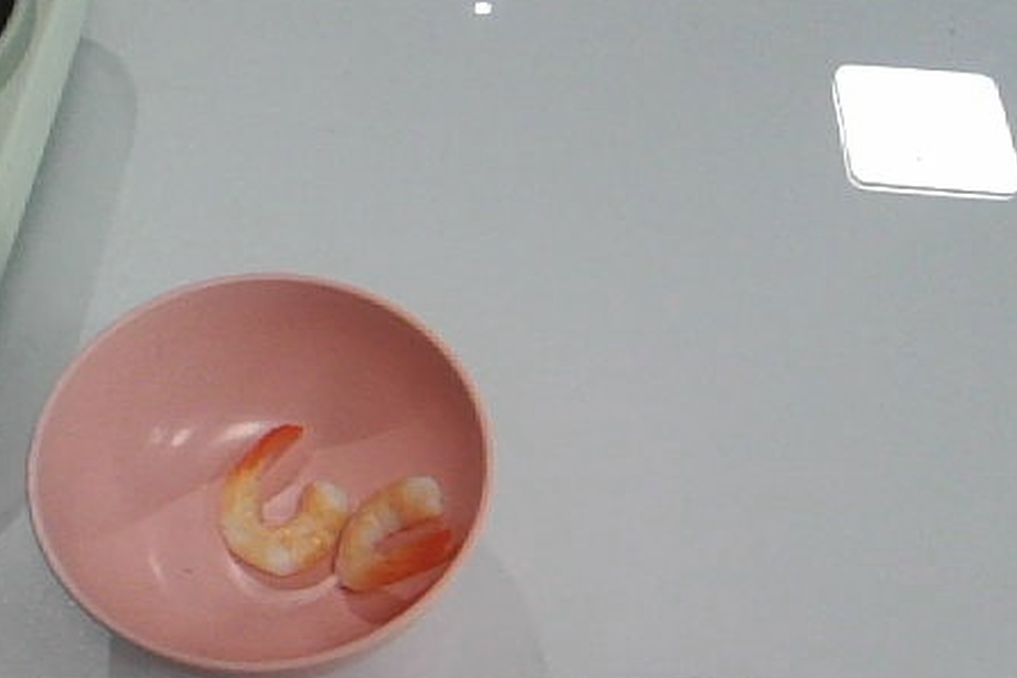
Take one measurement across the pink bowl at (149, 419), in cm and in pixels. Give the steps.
Real size ≈ 13.3 cm
Edges: (30, 474), (488, 474)
Apparent size = 488 - 30 = 458 px
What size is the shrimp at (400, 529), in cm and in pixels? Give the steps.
Real size ≈ 3.8 cm
Edges: (336, 555), (442, 513)
Apparent size = √((442 - 336)² + (555 - 513)²) = 114 px
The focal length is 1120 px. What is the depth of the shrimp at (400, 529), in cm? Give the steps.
Depth = focal length × real size / apparent size = 1120 × 3.8 / 114 = 37.3 cm
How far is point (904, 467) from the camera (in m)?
0.396
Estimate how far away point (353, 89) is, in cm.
49.6
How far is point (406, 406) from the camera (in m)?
0.364
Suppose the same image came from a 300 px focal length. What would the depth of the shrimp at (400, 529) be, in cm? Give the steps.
Depth = focal length × real size / apparent size = 300 × 3.8 / 114 = 10.0 cm
